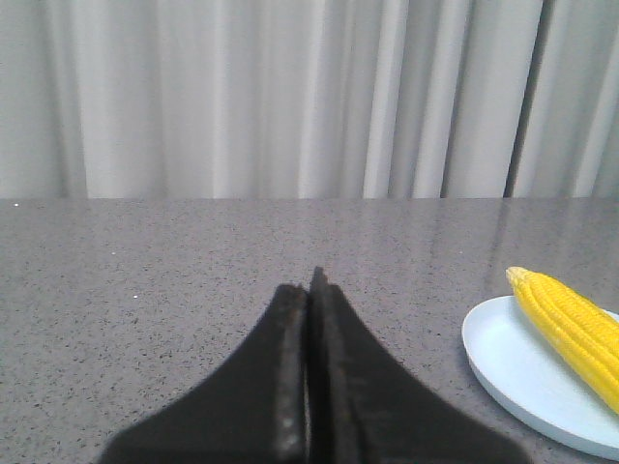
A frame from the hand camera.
| plate visible | Yes. |
